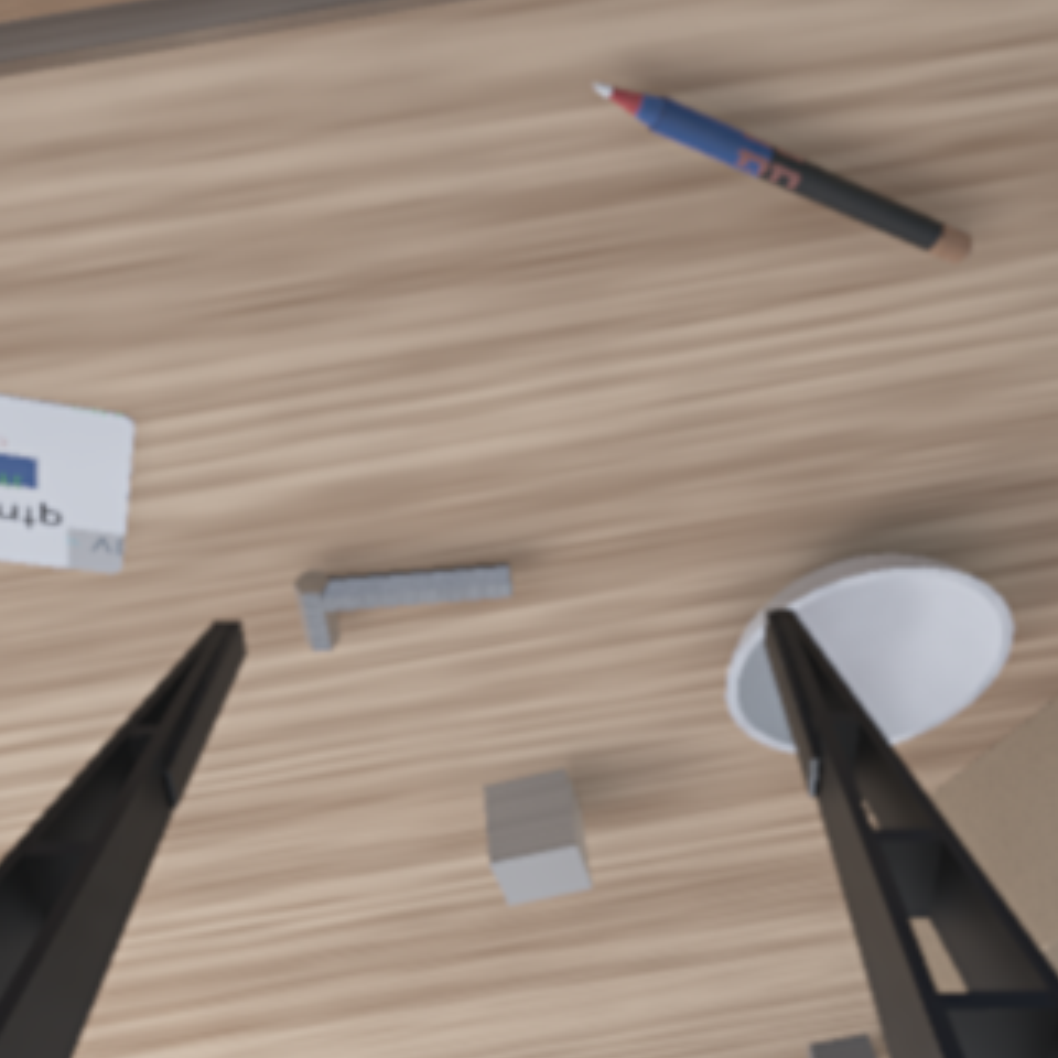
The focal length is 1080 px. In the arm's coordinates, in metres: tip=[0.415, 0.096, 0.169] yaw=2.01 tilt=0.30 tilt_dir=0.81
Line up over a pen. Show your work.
Pen: at (791, 173)
Spot straight below the gripper: (464, 256)
Error right in the picture: about 0.069 m
Error up in the picture: about 0.017 m
Picture right, in the arm's axes = (cos(yaw), sin(yaw)) = (cos(2.01), sin(2.01)) = (-0.425, 0.905)
Picture up, in the arm's axes = (-sin(yaw), cos(yaw)) = (-0.905, -0.425)
Move = error right * picture right + error up * picture up = 0.069 * (-0.425, 0.905) + 0.017 * (-0.905, -0.425) = (-0.045, 0.055) m
Target = tip + move = (0.415, 0.096) + (-0.045, 0.055) = (0.370, 0.151) m
Distance to move = sqrt((-0.045)^2 + 0.055^2) = 0.071 m
Lined up to begin with (within 0.02 m)? 0.071 >= 0.02, so no
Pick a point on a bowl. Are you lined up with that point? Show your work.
Bowl: at (881, 643)
Spot straight below the gripper: (464, 256)
Error right in the picture: about 0.119 m
Error up in the picture: about -0.145 m
Picture right, in the arm's axes = (cos(yaw), sin(yaw)) = (cos(2.01), sin(2.01)) = (-0.425, 0.905)
Picture up, in the arm's axes = (-sin(yaw), cos(yaw)) = (-0.905, -0.425)
Move = error right * picture right + error up * picture up = 0.119 * (-0.425, 0.905) + (-0.145) * (-0.905, -0.425) = (0.081, 0.169) m
Target = tip + move = (0.415, 0.096) + (0.081, 0.169) = (0.496, 0.265) m
Distance to move = sqrt(0.081^2 + 0.169^2) = 0.187 m
Lined up (within 0.02 m)? 0.187 >= 0.02, so no
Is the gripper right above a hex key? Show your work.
Hex key: at (391, 590)
Spot straight below the gripper: (464, 256)
Error right in the picture: about -0.029 m
Error up in the picture: about -0.096 m
Picture right, in the arm's axes = (cos(yaw), sin(yaw)) = (cos(2.01), sin(2.01)) = (-0.425, 0.905)
Picture up, in the arm's axes = (-sin(yaw), cos(yaw)) = (-0.905, -0.425)
Move = error right * picture right + error up * picture up = -0.029 * (-0.425, 0.905) + (-0.096) * (-0.905, -0.425) = (0.099, 0.015) m
Target = tip + move = (0.415, 0.096) + (0.099, 0.015) = (0.514, 0.111) m
Distance to move = sqrt(0.099^2 + 0.015^2) = 0.100 m
Lined up (within 0.02 m)? 0.100 >= 0.02, so no
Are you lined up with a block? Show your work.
Block: at (537, 838)
Spot straight below the gripper: (464, 256)
Error right in the picture: about 0.006 m
Error up in the picture: about -0.203 m
Picture right, in the arm's axes = (cos(yaw), sin(yaw)) = (cos(2.01), sin(2.01)) = (-0.425, 0.905)
Picture up, in the arm's axes = (-sin(yaw), cos(yaw)) = (-0.905, -0.425)
Move = error right * picture right + error up * picture up = 0.006 * (-0.425, 0.905) + (-0.203) * (-0.905, -0.425) = (0.181, 0.092) m
Target = tip + move = (0.415, 0.096) + (0.181, 0.092) = (0.596, 0.188) m
Distance to move = sqrt(0.181^2 + 0.092^2) = 0.203 m
Lined up (within 0.02 m)? 0.203 >= 0.02, so no
